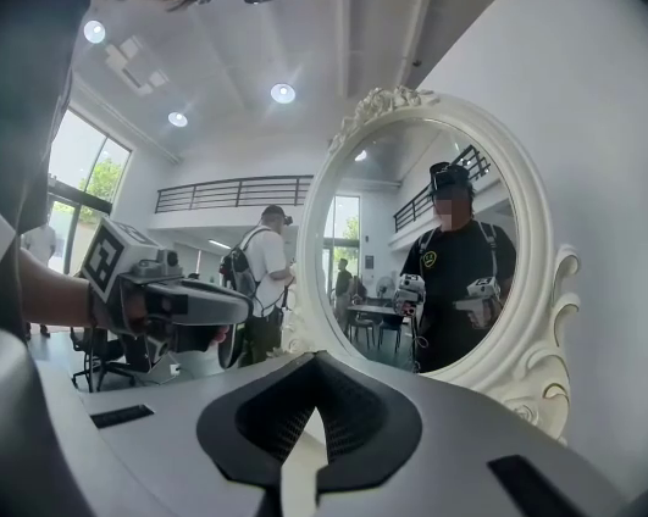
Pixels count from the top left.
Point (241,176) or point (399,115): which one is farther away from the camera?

point (241,176)

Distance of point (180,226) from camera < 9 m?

yes

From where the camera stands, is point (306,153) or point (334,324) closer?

point (334,324)

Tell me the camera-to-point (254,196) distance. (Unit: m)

3.88

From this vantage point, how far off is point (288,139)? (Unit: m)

4.08

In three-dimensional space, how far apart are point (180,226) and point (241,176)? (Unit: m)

1.91

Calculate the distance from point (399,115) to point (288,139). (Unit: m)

4.65

